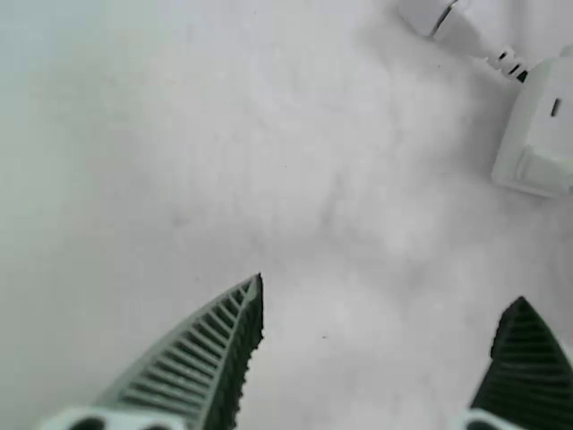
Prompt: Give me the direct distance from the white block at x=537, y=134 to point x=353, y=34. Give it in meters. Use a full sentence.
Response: The 3D distance between the white block at x=537, y=134 and point x=353, y=34 comes to 0.089 m.

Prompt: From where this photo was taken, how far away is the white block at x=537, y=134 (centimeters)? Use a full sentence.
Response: The white block at x=537, y=134 is at a depth of 14.8 cm.

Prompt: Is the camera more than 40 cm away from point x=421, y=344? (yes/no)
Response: No

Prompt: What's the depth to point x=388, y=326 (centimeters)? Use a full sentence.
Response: From the viewpoint of this photo, point x=388, y=326 is 16.7 cm away.

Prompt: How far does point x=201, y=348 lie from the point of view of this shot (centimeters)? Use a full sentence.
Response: Point x=201, y=348 sits 9.1 cm from the camera.

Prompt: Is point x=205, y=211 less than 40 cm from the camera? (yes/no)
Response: Yes

